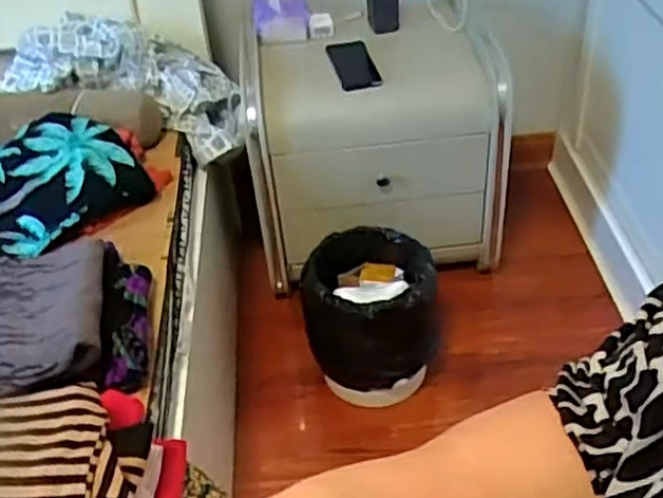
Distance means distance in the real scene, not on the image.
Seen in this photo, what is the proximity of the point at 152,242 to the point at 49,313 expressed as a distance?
29.0cm

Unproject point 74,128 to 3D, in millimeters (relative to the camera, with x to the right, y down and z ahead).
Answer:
(-416, -195, 1250)

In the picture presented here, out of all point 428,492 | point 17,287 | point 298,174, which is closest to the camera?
point 428,492

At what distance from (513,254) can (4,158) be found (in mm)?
1021

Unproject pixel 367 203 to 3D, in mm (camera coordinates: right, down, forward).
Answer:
(72, -89, 1494)

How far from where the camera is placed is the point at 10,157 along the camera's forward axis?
4.047 ft

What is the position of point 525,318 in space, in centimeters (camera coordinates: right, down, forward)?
(41.1, 14.8, 159.6)

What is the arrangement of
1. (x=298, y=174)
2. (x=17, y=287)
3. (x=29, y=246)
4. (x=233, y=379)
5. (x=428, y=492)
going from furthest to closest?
1. (x=233, y=379)
2. (x=298, y=174)
3. (x=29, y=246)
4. (x=17, y=287)
5. (x=428, y=492)

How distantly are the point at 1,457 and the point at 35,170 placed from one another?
62.5cm

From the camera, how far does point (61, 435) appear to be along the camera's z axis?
2.339 feet

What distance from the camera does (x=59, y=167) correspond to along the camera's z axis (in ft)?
4.053

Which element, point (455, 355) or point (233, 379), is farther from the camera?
point (233, 379)

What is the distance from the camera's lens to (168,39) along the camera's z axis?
1557 mm

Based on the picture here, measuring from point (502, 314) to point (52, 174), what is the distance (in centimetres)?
90.5

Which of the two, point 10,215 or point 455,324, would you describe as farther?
point 455,324

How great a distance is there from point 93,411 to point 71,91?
0.845 meters

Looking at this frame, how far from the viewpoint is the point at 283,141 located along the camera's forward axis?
59.14 inches

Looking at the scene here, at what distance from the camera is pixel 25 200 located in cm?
121.0

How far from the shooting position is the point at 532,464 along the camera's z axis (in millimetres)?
391

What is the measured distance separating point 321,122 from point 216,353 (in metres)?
0.619

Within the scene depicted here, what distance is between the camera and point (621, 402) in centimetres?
36.6

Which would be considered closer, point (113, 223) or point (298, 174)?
point (113, 223)

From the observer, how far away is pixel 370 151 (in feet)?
4.785
